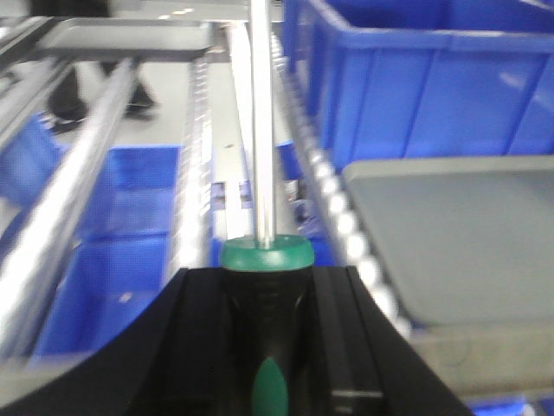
Q: distance from camera to the spot at pixel x=446, y=135?
A: about 53.3 cm
Q: Distance from camera to the spot at pixel x=196, y=161: does it exceed 100 cm?
A: no
Q: What is the direct line distance between the screwdriver at x=262, y=130 and the spot at pixel x=494, y=277?
A: about 36.5 cm
Q: From where the camera sits, does the spot at pixel x=328, y=321 lie nearer than the screwdriver at x=262, y=130?
A: yes
